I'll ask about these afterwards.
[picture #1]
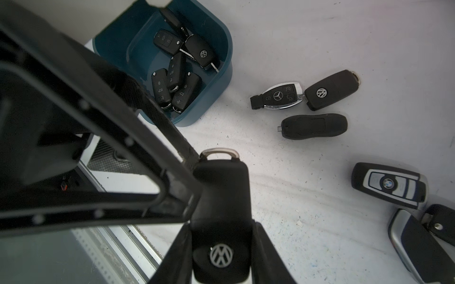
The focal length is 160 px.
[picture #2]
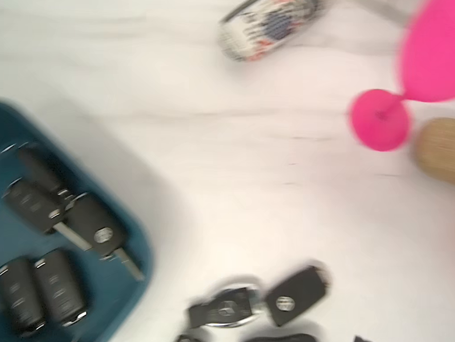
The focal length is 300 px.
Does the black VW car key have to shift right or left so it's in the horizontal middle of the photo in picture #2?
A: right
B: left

A: right

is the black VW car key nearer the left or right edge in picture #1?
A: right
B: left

A: right

